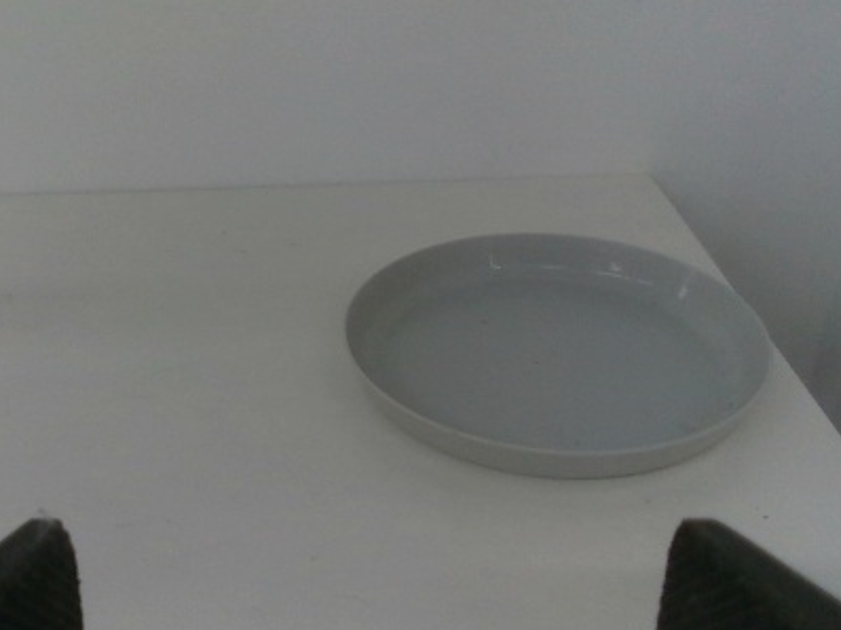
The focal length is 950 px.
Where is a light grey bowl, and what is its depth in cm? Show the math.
Pixel: (561, 356)
Edge pixels: (353, 356), (770, 356)
Apparent size = 770 − 353 = 417 px
True size ≈ 17.9 cm
Depth = focal length × true size ÷ apparent size = 950 × 17.9 ÷ 417 = 40.8 cm
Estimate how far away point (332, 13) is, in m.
0.57
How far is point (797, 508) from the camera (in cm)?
35.3
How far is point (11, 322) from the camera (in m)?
0.48
